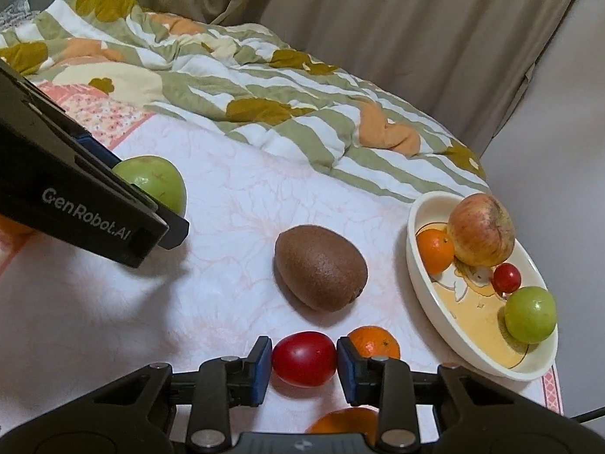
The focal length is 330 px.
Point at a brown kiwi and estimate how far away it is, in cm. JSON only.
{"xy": [320, 265], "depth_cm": 18.9}
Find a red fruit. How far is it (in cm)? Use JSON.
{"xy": [303, 357], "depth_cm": 14.0}
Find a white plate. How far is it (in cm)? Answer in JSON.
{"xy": [434, 206], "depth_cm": 29.5}
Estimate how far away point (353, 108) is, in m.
0.736
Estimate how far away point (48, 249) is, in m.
0.164
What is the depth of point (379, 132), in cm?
77.6
